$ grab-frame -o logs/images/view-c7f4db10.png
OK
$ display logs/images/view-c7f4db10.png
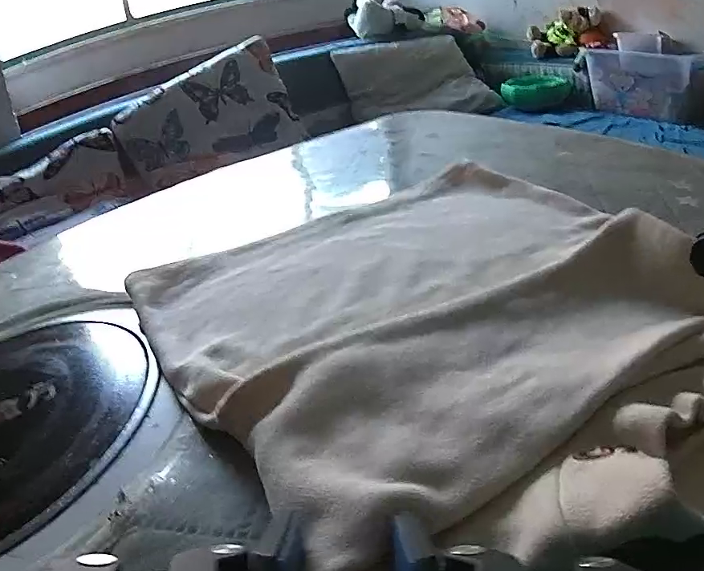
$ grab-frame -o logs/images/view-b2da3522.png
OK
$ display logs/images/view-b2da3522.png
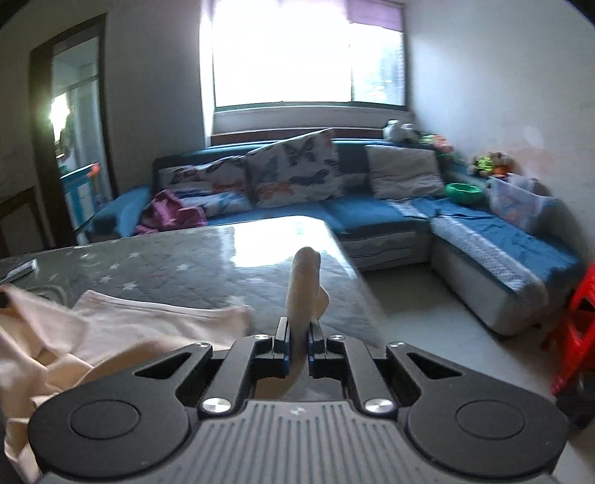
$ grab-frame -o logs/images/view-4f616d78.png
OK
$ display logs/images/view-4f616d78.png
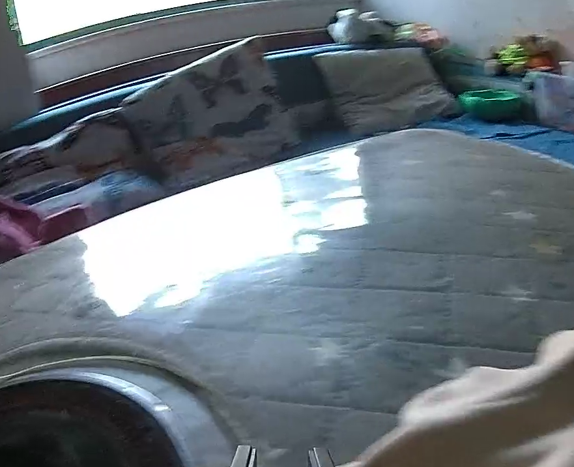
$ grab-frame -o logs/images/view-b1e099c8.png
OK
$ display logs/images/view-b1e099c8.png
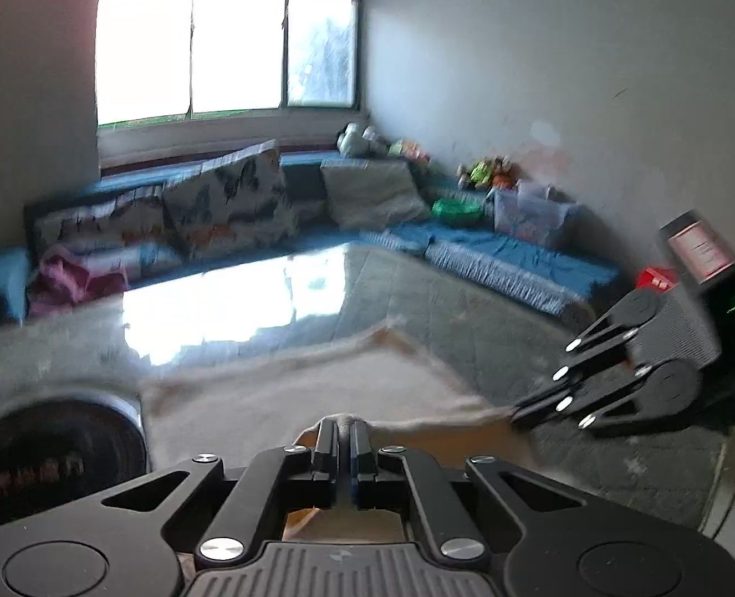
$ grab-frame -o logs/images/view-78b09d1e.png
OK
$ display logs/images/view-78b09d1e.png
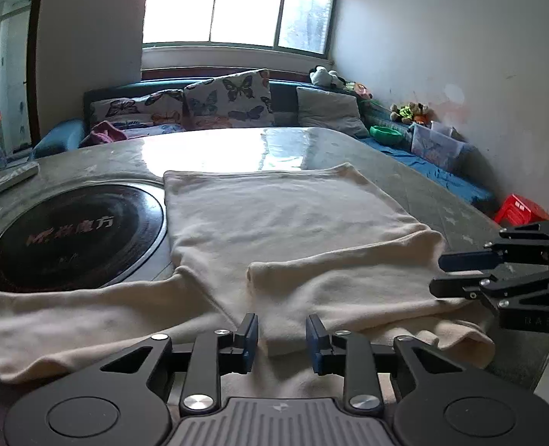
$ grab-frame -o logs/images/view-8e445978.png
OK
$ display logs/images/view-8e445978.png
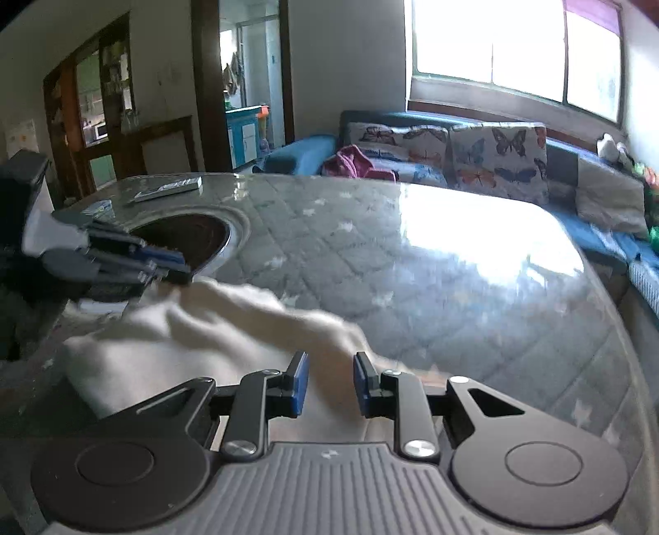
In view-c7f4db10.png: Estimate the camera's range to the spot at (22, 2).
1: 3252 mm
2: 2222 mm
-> 2
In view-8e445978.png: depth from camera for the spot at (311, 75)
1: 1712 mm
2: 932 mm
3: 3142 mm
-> 1
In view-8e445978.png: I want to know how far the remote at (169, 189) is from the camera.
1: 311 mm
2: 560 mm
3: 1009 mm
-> 2
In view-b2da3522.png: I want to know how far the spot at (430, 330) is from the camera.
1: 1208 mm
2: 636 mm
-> 1
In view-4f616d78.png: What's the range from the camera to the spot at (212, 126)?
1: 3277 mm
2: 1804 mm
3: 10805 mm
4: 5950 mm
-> 2
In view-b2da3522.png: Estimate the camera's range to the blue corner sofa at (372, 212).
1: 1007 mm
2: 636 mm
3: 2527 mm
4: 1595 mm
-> 4
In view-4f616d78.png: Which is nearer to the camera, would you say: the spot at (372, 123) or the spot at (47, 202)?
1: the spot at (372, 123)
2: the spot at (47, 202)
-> 2
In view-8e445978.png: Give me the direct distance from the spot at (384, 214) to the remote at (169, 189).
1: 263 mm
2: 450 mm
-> 2
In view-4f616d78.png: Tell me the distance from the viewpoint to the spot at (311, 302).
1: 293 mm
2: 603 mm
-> 1
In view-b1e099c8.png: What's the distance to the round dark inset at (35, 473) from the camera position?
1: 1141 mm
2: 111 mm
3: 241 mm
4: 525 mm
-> 3
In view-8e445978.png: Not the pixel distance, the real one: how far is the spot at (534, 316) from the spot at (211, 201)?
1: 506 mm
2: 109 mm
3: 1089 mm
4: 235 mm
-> 1
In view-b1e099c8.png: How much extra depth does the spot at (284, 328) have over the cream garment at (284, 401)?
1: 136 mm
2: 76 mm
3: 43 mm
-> 1
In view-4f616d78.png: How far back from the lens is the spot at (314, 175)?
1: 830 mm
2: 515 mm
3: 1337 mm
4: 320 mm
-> 2
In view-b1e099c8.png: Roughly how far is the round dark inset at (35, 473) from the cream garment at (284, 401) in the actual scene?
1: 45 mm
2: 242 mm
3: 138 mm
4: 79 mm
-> 2
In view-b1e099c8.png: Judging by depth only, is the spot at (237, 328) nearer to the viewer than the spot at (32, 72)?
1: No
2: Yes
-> 2
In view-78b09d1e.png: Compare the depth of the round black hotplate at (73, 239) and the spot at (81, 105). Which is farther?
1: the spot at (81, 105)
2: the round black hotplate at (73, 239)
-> 1
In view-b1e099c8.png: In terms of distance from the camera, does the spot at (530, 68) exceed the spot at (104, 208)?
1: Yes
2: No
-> 1
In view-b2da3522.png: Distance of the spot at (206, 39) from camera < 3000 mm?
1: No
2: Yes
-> 2
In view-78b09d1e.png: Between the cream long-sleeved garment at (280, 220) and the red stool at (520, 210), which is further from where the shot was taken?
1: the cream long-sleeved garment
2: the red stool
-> 2
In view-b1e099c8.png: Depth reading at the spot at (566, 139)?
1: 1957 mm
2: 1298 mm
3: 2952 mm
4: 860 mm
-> 1
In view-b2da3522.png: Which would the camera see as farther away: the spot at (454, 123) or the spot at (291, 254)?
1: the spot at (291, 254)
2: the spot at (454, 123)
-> 2
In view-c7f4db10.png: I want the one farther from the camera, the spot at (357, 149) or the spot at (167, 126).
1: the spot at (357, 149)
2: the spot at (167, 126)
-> 2
